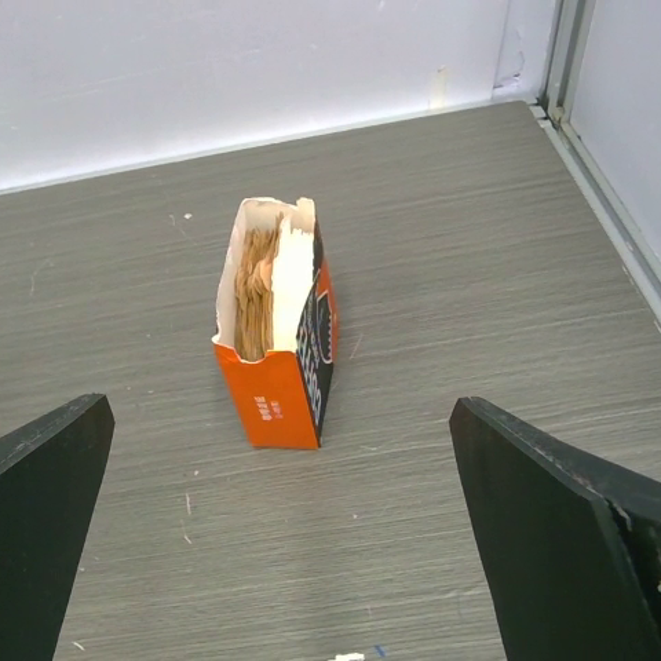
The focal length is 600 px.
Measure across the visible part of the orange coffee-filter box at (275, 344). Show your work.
True span ≈ 18.0 cm
Opposite edges: (275, 200), (275, 446)
Span in pixels = 446 - 200 = 246 px
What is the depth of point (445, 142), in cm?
65.5
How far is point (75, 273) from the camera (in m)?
0.62
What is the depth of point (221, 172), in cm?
68.5
